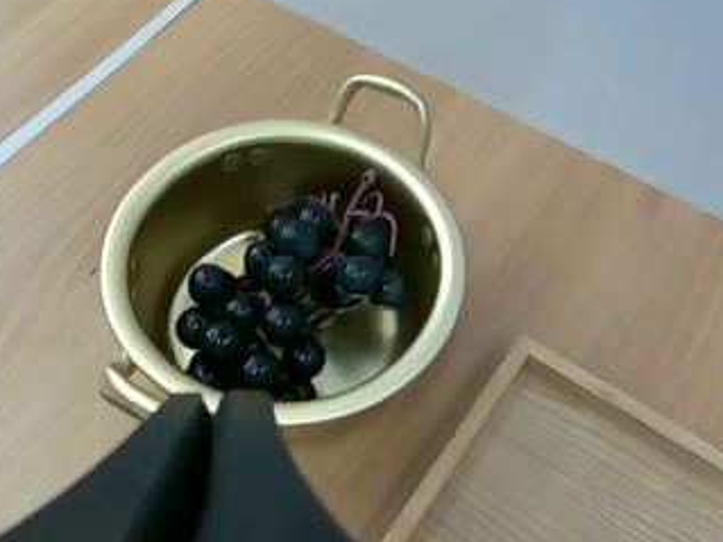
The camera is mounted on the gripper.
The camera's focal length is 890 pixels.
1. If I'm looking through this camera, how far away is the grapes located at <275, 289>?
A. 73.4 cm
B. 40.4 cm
B
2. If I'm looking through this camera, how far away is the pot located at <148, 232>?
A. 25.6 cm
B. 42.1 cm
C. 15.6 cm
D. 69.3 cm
B
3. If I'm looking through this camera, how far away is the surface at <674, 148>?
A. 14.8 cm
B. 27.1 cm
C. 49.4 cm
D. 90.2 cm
C
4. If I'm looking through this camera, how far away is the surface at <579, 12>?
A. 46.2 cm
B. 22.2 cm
A
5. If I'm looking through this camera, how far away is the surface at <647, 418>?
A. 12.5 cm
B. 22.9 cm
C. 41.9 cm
C
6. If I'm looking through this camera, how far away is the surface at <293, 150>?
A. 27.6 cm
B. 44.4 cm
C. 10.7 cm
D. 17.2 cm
B
